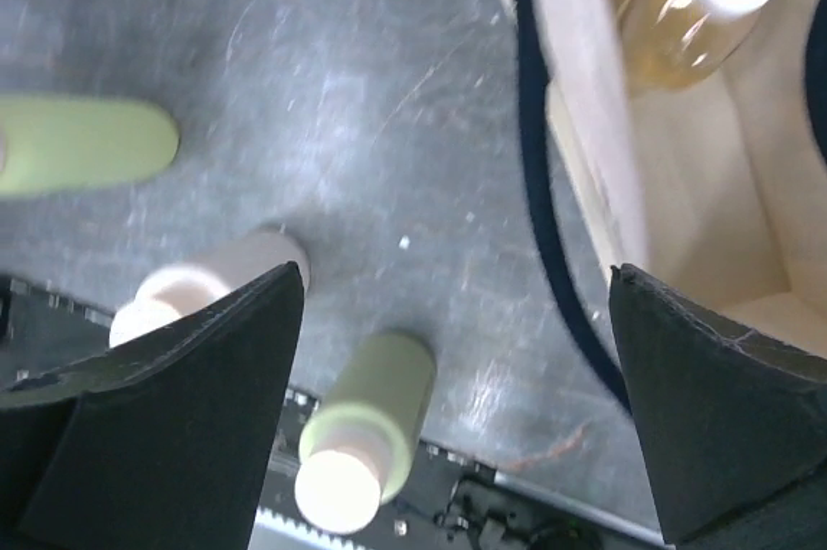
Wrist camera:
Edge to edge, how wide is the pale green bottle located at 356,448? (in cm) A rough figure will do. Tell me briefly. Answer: The real width of the pale green bottle located at 356,448 is roughly 6 cm.
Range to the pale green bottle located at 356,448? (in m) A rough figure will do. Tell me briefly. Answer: The pale green bottle located at 356,448 is at a depth of 0.31 m.
